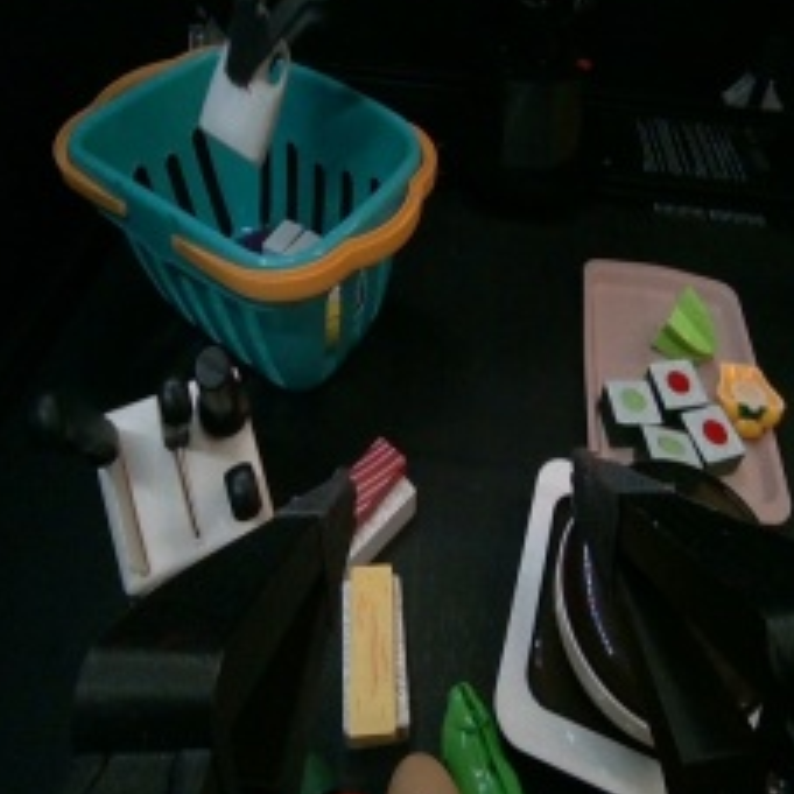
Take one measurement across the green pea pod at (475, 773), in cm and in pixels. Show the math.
Actual size ≈ 2.4 cm
Endpoints: (457, 782), (505, 761)
Apparent size = sqrt((505 - 457)^2 + (782 - 761)^2) = 52 px
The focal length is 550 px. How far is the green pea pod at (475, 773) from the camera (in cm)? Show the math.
Distance = focal length * actual size / apparent size = 550 * 2.4 / 52 = 25.4 cm
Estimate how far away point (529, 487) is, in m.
0.37
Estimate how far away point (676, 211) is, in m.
0.55
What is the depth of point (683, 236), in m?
0.53
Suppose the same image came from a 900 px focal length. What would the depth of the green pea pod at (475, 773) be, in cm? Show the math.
Distance = focal length * actual size / apparent size = 900 * 2.4 / 52 = 41.5 cm
